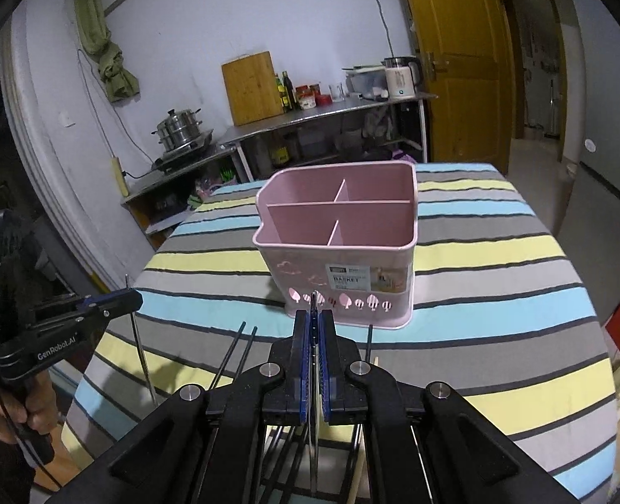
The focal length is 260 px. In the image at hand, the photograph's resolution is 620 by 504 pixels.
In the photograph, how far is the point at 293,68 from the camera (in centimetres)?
129.6

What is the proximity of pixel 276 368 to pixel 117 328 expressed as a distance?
0.437m

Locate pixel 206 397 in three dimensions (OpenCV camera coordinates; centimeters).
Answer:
(-3.2, 4.5, 6.6)

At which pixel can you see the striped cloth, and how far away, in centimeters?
(500, 274), 24.7 centimeters

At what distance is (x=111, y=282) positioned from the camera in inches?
41.85

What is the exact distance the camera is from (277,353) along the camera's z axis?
0.290 feet

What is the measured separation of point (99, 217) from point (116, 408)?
1156 millimetres

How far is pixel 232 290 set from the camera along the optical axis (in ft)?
1.144

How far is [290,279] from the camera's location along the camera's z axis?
0.832ft

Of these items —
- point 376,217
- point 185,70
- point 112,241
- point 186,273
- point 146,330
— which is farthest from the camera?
point 185,70

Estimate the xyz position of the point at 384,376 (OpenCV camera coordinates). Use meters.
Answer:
(0.024, 0.040, 0.073)

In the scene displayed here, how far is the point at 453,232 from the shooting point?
0.323m

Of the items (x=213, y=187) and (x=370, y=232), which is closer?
(x=370, y=232)

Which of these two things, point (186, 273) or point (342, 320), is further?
point (186, 273)

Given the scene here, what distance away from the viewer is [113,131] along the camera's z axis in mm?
1093

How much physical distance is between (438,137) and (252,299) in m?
1.556

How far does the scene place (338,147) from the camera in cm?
152.5

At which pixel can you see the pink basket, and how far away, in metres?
(338, 266), 0.216 metres

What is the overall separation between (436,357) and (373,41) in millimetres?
1812
